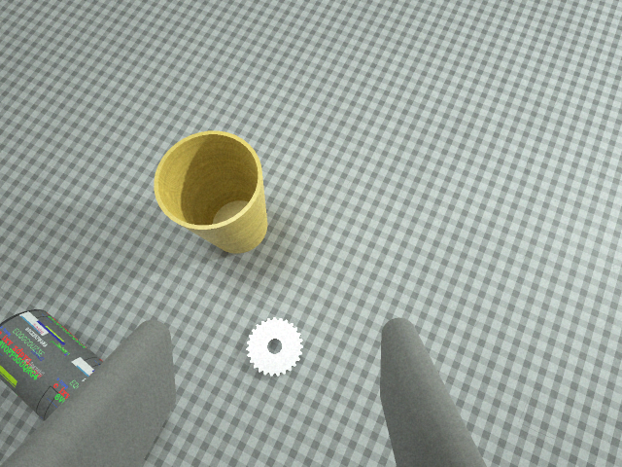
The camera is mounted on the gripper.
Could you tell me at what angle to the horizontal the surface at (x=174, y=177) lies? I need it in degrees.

83

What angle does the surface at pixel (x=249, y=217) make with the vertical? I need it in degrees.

6

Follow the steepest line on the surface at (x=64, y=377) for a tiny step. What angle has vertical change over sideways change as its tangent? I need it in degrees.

23

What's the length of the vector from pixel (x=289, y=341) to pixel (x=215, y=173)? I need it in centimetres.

15.2

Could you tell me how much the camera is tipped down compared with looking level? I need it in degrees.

71

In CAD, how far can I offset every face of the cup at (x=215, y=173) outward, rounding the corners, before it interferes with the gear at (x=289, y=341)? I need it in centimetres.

6.4

